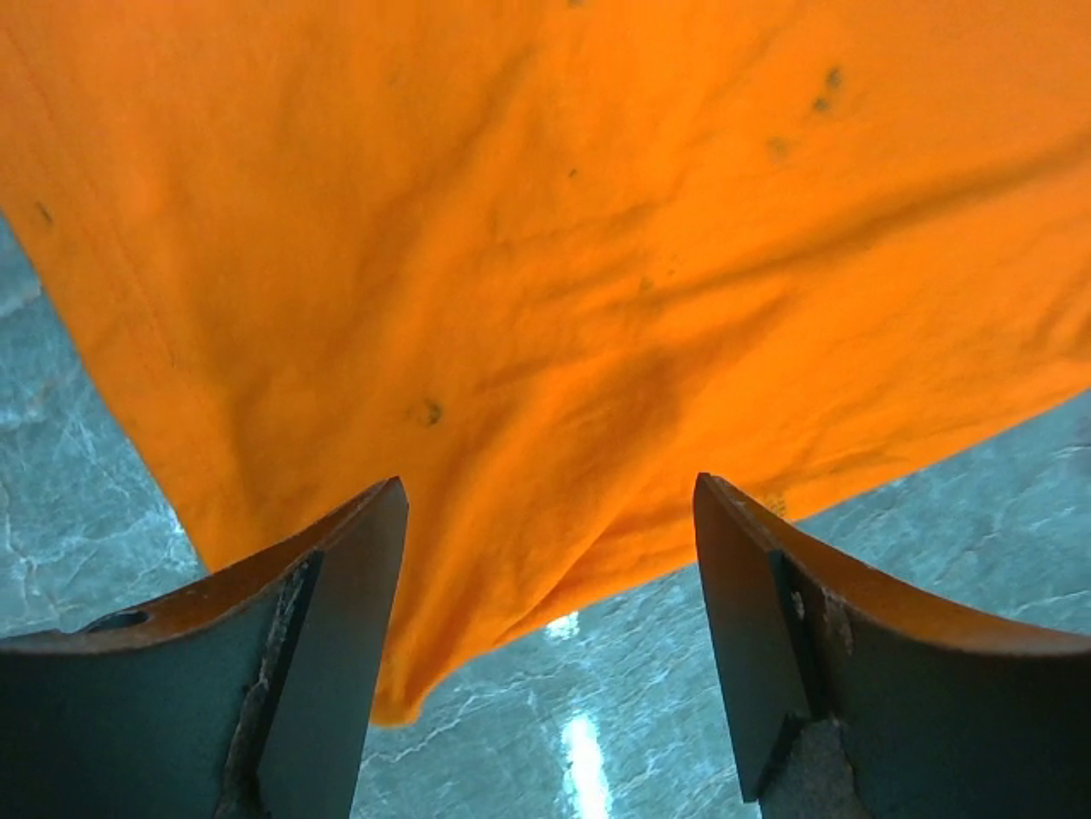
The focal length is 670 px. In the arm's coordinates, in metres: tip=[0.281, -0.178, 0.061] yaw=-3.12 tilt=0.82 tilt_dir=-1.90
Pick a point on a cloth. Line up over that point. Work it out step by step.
Cloth: pixel (551, 260)
Going straight down, the gripper lands at: (489, 457)
Error right in the image ≈ 0.018 m
Error up in the image ≈ 0.057 m
Image right, in the arm's axes = (cos(yaw), sin(yaw)) = (cos(-3.12), sin(-3.12)) = (-1.000, -0.022)
Image up, in the arm's axes = (-sin(yaw), cos(yaw)) = (0.022, -1.000)
Move = error right × image right + error up × image up = 0.018 × (-1.000, -0.022) + 0.057 × (0.022, -1.000) = (-0.017, -0.057) m
Goal = tip + move = (0.281, -0.178) + (-0.017, -0.057) = (0.264, -0.235) m
Distance to move = √((-0.017)² + (-0.057)²) = 0.059 m
Lined up before moving (within 0.02 m)? 0.059 ≥ 0.02, so no
